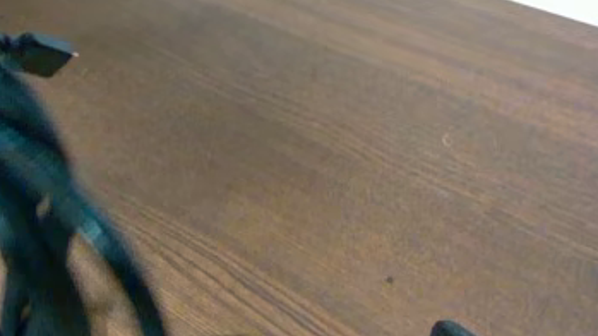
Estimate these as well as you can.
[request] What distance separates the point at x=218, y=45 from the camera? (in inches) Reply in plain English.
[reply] It's about 22.0 in away.
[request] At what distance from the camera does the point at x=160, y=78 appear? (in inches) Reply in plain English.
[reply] It's roughly 21.0 in from the lens.
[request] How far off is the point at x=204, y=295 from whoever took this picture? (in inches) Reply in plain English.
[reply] 16.2 in, roughly.
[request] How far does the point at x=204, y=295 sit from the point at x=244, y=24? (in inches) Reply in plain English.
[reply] It comes to 11.6 in.
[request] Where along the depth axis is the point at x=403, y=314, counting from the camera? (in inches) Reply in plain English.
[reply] 16.1 in.
